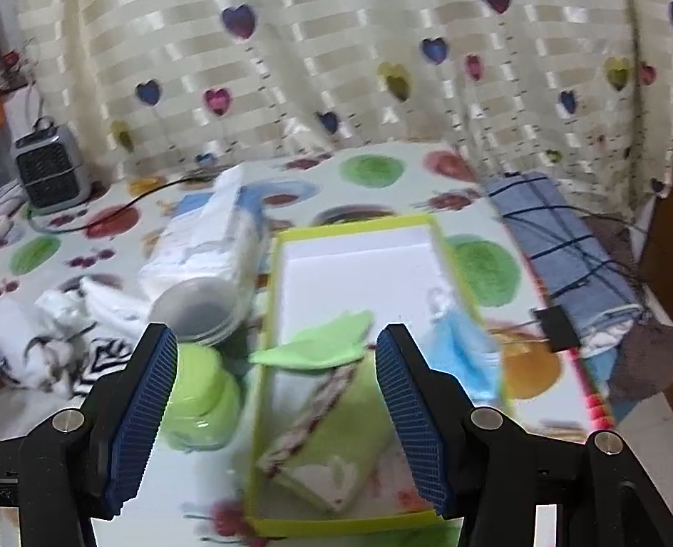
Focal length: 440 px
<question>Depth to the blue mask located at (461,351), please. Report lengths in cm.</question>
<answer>26.8 cm</answer>
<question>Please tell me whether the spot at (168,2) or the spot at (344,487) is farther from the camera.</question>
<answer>The spot at (168,2)</answer>
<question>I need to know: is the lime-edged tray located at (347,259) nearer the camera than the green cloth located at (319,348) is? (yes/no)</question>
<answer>No</answer>
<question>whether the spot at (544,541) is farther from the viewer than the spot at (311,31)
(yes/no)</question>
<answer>No</answer>
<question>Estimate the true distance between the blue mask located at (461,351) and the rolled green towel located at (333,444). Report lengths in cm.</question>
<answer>9.8 cm</answer>
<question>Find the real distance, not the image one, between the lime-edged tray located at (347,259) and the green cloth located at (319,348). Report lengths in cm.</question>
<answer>16.0 cm</answer>
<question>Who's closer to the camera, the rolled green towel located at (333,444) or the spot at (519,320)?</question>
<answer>The rolled green towel located at (333,444)</answer>
